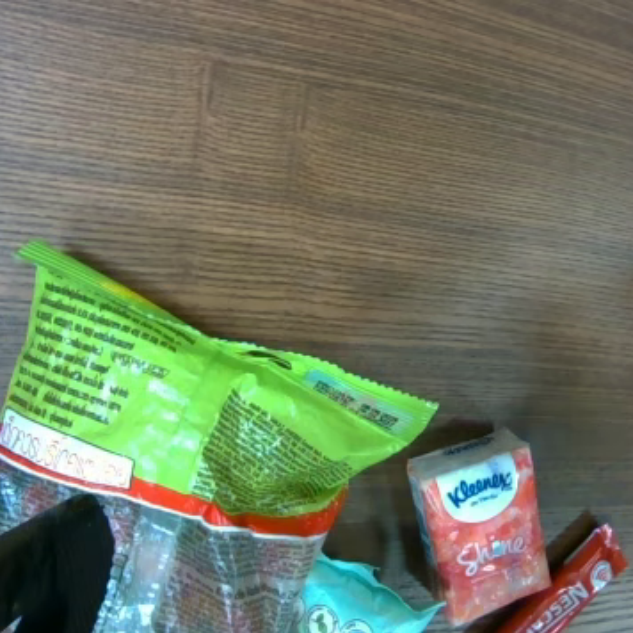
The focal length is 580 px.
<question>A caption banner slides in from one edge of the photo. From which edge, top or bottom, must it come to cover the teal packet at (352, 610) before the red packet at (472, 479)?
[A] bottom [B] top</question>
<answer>A</answer>
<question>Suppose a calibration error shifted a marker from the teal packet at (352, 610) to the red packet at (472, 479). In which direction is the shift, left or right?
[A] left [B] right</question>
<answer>B</answer>
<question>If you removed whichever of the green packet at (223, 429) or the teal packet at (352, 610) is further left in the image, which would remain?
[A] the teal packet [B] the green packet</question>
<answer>A</answer>
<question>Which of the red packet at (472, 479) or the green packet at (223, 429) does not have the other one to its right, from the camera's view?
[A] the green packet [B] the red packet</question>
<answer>B</answer>
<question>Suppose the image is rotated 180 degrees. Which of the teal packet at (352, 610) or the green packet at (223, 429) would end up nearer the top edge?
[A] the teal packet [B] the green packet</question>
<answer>A</answer>
